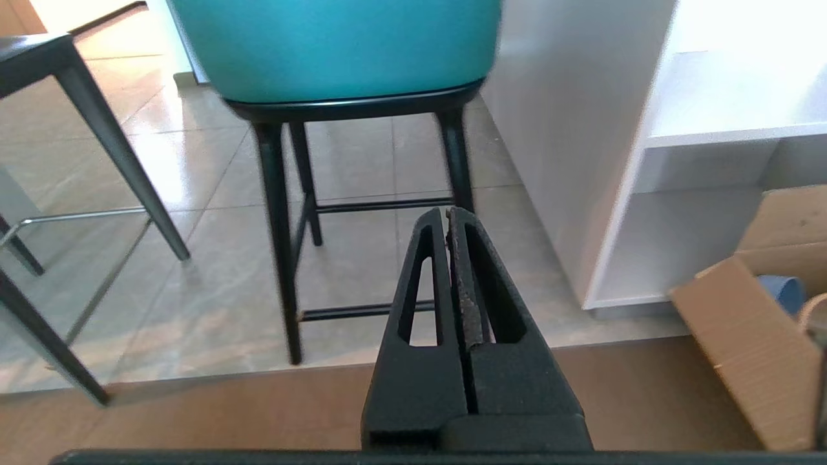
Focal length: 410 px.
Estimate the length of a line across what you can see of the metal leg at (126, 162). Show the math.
Actual span: about 51.0 cm
Endpoints: (67, 66), (186, 259)
Span in pixels = sqrt((186 - 67)^2 + (259 - 66)^2) = 227 px
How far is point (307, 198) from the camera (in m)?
0.982
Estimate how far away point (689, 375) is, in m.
0.775
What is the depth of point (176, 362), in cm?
86.3
